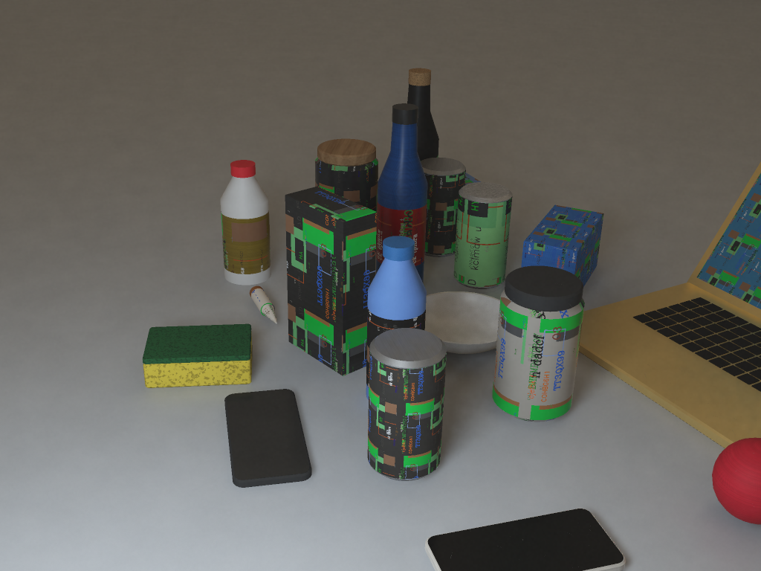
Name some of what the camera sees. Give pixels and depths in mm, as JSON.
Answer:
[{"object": "box", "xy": [329, 276], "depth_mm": 941}, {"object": "jar", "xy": [538, 343], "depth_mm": 861}]

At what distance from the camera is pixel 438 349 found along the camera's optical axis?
783 mm

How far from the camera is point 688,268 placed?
48.83 inches

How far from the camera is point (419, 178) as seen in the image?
1091 mm

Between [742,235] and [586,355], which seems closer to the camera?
[586,355]

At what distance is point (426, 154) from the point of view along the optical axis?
1.262m

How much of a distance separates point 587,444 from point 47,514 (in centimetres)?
48.4

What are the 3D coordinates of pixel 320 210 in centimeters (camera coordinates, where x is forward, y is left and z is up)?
(92.2, 6.0, 7.4)

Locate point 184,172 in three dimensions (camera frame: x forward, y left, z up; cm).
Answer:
(155.1, 32.8, 19.0)

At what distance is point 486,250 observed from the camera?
1.143m

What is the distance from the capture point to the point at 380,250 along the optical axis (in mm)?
1133

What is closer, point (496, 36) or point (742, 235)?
point (742, 235)

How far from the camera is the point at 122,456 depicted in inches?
33.09

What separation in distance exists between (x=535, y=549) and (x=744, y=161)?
116.1 centimetres

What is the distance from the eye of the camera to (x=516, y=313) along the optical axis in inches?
33.85

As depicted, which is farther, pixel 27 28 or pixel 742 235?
pixel 27 28

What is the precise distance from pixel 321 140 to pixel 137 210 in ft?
1.483

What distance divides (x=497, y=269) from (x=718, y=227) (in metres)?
0.420
